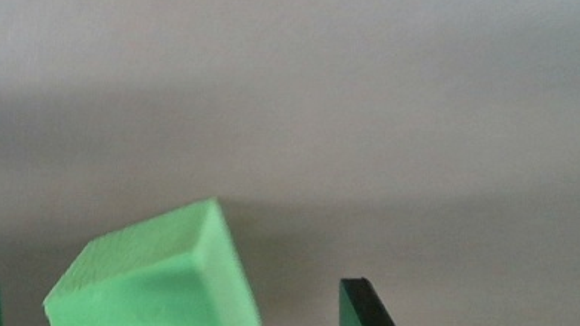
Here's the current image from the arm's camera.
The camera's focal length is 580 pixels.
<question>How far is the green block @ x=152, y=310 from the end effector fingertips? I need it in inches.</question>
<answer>roughly 0.6 in</answer>
